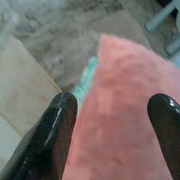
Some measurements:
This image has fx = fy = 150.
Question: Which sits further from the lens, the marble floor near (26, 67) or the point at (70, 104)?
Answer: marble floor near (26, 67)

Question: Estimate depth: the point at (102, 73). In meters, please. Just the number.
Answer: 0.204

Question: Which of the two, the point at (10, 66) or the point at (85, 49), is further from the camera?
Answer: point at (85, 49)

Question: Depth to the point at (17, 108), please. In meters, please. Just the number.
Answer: 0.546

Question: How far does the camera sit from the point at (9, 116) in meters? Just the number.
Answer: 0.527

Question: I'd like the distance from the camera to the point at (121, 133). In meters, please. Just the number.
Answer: 0.142

